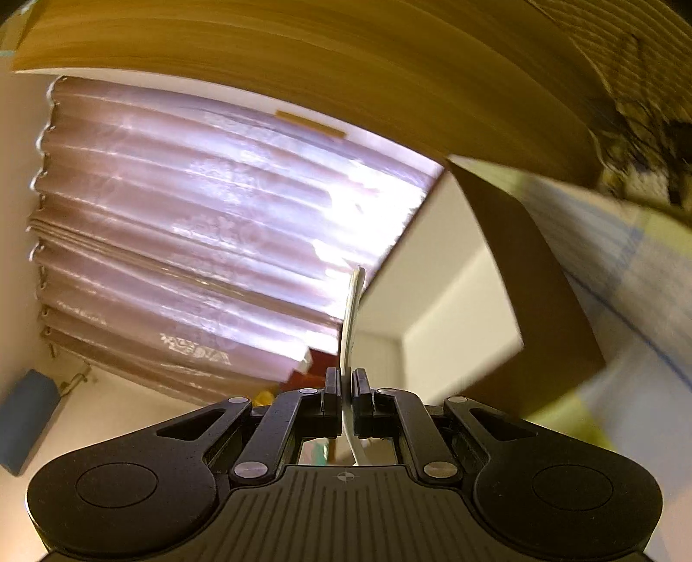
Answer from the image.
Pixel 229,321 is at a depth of 1.63 metres.
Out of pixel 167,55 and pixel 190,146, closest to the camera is pixel 167,55.
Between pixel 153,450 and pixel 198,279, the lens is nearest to pixel 153,450.
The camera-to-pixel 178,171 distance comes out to 1.28 metres.
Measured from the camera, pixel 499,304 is 0.34 metres away.
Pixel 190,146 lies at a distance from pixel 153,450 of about 1.53 metres.
